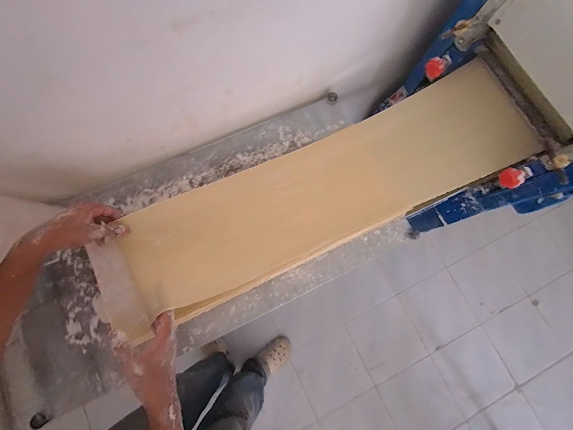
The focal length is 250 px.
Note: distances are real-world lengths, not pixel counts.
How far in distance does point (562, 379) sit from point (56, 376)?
1.906 meters

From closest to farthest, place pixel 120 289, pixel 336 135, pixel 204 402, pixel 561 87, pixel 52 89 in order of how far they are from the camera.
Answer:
1. pixel 52 89
2. pixel 561 87
3. pixel 120 289
4. pixel 336 135
5. pixel 204 402

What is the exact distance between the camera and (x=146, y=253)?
479mm

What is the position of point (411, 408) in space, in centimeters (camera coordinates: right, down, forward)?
(60.7, 93.8, 125.2)

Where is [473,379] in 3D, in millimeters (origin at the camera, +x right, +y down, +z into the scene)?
(877, 771, 1214)

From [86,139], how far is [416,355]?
1.486 m

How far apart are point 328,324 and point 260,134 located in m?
1.013

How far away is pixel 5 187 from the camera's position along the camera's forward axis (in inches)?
16.23

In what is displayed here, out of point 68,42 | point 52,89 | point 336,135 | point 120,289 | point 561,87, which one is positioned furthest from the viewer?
point 336,135

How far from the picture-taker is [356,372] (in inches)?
46.89

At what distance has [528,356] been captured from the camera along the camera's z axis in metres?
1.254

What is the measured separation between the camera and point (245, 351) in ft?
3.931

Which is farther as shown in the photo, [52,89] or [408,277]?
[408,277]

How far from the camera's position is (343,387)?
117.1 centimetres

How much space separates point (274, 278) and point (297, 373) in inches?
35.94

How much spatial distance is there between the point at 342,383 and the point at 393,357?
10.79 inches

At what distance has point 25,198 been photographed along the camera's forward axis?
0.451 meters

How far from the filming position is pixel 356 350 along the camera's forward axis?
121.9 centimetres

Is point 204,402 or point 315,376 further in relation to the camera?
point 315,376

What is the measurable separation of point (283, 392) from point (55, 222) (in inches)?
46.45

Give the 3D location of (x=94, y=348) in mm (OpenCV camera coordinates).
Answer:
(-361, 250, 474)

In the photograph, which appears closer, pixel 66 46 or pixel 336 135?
pixel 66 46

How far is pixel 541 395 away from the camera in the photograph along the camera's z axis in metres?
1.210
